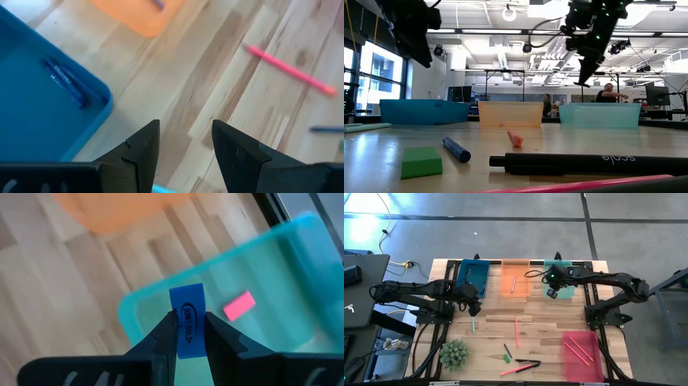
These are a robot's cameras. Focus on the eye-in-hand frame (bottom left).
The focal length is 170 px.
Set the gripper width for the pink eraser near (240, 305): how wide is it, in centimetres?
2.4 cm
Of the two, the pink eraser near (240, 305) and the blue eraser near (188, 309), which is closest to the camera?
the blue eraser
